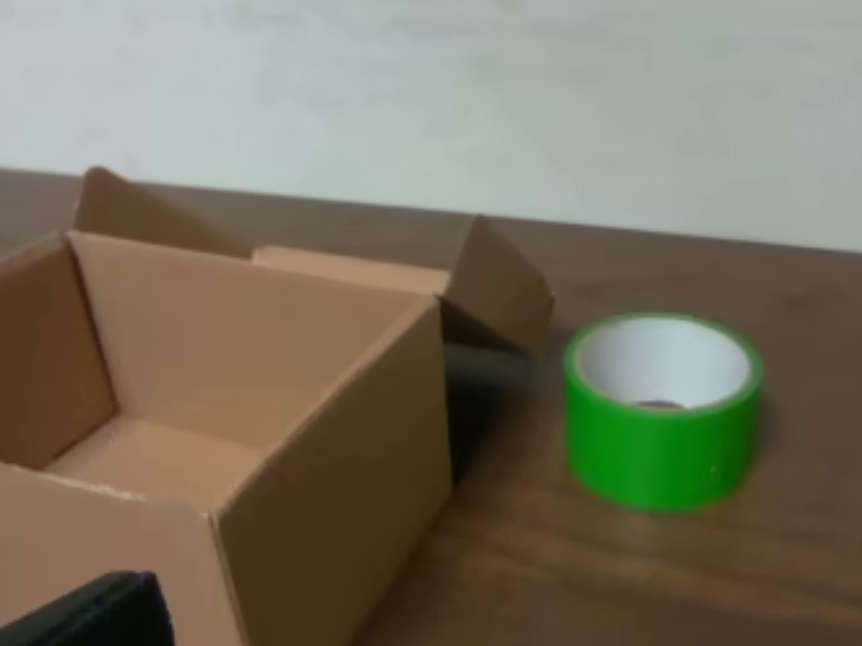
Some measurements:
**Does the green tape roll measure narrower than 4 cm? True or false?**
False.

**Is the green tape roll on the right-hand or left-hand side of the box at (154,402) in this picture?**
Right.

